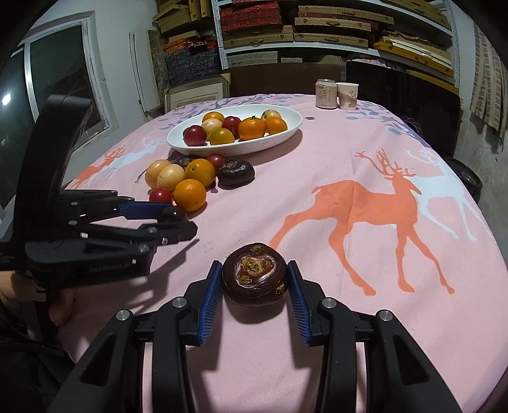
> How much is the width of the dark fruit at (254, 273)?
I'd say 0.038 m.
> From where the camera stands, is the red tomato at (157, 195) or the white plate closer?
Looks like the red tomato.
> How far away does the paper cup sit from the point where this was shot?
It's about 0.433 m away.
